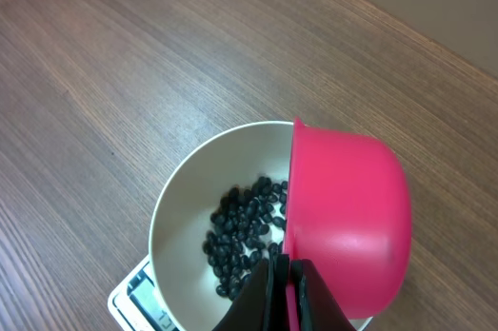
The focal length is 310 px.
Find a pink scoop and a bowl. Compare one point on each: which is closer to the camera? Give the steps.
Pink scoop: pixel (349, 222), depth ≈ 10.5 cm
Bowl: pixel (246, 152), depth ≈ 26.1 cm
Comparison: 10.5 < 26.1
Closer to the camera: pink scoop
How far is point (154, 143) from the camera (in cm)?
35.3
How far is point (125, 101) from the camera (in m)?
0.376
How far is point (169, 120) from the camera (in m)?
0.364
